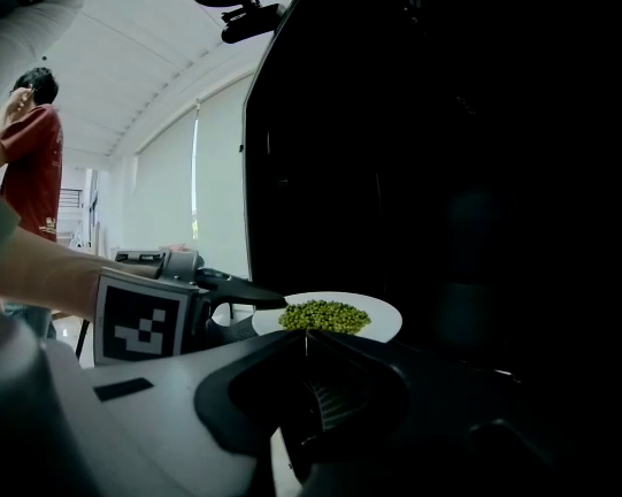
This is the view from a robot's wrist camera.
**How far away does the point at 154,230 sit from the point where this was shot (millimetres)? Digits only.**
1727

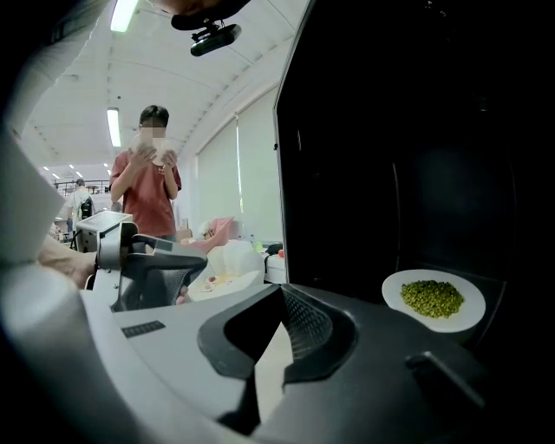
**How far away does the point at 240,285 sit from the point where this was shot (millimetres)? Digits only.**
950

